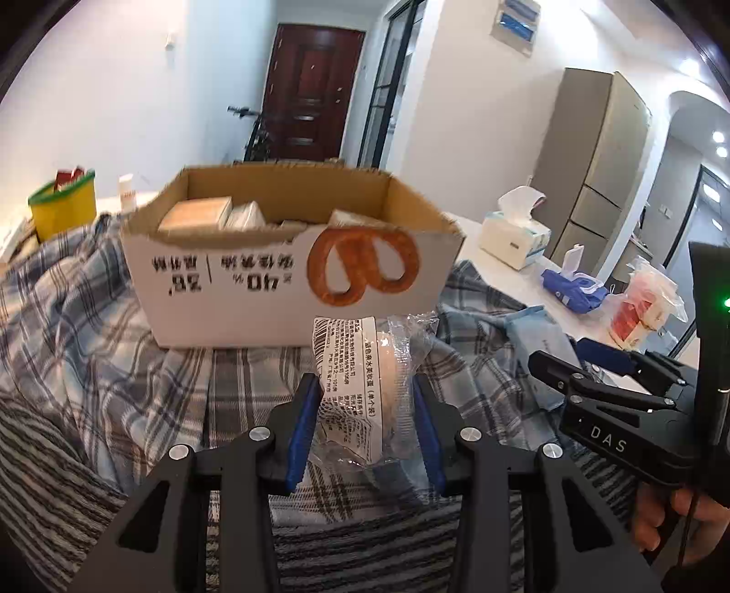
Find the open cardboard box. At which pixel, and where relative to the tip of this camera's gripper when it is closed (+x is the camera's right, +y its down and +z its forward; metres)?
(256,291), offset (-0.063, -0.044, 0.025)

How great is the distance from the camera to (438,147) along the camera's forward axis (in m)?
1.374

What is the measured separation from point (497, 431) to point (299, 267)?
15.9 cm

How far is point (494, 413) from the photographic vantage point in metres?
0.163

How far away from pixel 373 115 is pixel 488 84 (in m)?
1.571

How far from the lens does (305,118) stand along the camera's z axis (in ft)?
10.503

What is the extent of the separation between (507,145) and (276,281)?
6.079 feet

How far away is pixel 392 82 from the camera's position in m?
1.845

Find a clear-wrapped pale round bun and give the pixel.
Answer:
(365,388)

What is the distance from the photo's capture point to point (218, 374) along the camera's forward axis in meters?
0.165

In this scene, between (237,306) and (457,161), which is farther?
(457,161)

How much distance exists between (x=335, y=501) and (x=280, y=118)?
4.215 metres

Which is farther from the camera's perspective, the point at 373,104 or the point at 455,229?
the point at 373,104

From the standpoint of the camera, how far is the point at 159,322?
0.490 ft

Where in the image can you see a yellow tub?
(64, 205)

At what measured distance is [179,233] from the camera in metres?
0.121

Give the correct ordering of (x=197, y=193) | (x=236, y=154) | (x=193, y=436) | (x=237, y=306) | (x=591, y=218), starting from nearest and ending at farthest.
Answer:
(x=193, y=436), (x=237, y=306), (x=197, y=193), (x=591, y=218), (x=236, y=154)

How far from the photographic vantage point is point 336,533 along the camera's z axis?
95mm

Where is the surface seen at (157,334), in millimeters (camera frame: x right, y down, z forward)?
(-143, 18, 155)

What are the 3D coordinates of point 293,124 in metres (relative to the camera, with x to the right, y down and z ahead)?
(-0.997, -2.563, 3.226)
